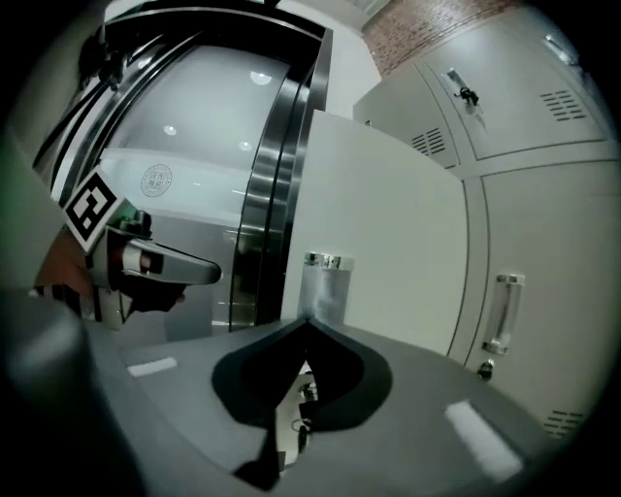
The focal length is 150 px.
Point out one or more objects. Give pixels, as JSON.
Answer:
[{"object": "door handle", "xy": [325, 281]}]

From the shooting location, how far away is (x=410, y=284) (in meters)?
0.124

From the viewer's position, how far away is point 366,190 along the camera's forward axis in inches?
4.83

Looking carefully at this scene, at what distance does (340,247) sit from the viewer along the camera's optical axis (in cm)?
11.9

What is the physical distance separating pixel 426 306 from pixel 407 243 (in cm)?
7.2

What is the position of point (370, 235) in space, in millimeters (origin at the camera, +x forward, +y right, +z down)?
(122, 51, -8)

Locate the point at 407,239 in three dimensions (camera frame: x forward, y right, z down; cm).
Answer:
(12.6, 9.2, -0.5)

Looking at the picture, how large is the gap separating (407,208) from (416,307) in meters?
0.100

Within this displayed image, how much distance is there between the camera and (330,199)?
0.119 metres

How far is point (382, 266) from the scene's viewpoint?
122mm

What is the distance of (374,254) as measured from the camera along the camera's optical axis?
0.121 m

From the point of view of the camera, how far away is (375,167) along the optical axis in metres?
0.125

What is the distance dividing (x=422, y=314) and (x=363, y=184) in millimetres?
144

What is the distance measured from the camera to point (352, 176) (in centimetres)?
12.2
